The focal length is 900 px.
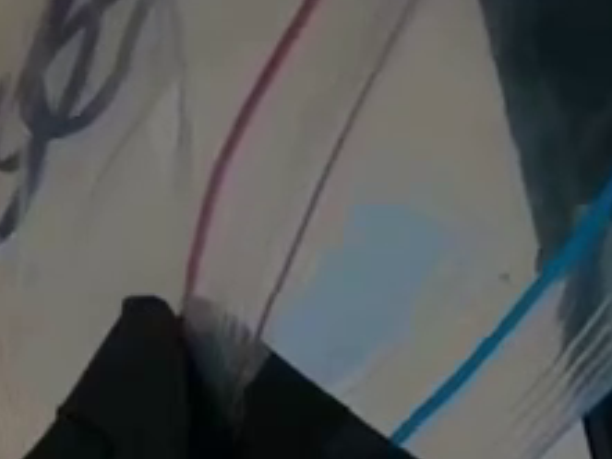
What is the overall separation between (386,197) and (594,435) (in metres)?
0.117

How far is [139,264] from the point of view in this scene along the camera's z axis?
0.241m

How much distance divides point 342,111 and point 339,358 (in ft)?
0.239

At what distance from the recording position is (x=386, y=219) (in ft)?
0.921

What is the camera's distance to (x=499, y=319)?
306mm

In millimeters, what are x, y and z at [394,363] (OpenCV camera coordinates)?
(25, 40, 287)

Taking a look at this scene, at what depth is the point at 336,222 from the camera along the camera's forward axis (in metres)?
0.272

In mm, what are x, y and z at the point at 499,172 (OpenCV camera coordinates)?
(58, -18, 300)

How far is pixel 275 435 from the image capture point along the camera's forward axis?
0.239ft

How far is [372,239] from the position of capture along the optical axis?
279 mm

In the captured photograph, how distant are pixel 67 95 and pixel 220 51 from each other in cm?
4.6

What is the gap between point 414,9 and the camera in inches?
10.95

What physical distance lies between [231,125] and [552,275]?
125mm

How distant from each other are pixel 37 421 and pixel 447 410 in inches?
5.19

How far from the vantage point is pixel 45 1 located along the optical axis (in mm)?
221

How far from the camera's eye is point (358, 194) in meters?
0.274

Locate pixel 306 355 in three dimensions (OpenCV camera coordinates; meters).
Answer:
(-0.001, 0.037, 0.271)
